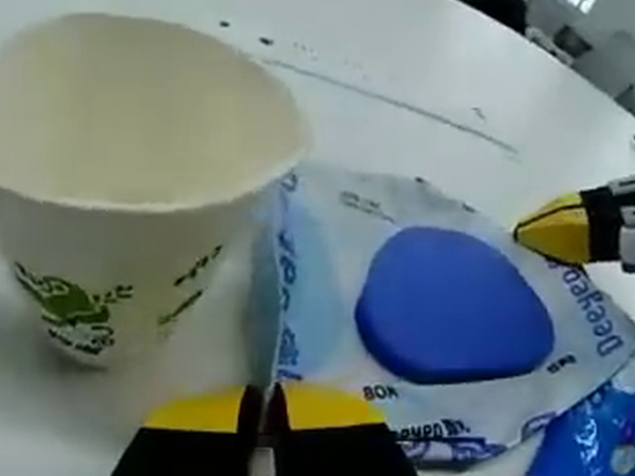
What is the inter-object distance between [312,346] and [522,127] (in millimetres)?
364

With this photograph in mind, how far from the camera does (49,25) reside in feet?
0.252

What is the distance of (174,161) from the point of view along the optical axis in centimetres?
10.8

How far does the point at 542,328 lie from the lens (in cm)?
19.1

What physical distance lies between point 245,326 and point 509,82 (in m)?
0.503

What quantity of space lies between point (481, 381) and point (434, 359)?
1.17 inches

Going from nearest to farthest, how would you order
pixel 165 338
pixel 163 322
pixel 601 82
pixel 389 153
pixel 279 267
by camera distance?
pixel 163 322 < pixel 165 338 < pixel 279 267 < pixel 389 153 < pixel 601 82

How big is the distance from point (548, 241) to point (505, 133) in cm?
17.1

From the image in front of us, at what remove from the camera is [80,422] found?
10.1cm

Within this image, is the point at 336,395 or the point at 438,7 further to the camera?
the point at 438,7

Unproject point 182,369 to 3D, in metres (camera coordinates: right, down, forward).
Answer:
(-0.041, 0.041, 0.125)

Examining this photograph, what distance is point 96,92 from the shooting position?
0.093m

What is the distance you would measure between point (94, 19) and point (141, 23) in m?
0.012

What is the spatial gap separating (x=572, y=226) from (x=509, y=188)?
0.084 meters

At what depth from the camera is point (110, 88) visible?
95mm

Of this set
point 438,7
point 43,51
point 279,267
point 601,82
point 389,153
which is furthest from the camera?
point 601,82

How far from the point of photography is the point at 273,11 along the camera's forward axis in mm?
335

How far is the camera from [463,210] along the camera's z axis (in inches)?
8.78

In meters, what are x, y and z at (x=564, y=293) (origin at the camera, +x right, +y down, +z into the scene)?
(0.141, 0.034, 0.215)

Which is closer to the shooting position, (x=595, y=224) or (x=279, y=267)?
(x=279, y=267)

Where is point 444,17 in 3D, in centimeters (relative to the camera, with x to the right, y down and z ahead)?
(21.3, -33.9, 59.7)

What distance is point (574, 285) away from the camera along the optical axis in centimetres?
21.9

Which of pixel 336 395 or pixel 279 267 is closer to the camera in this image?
pixel 336 395
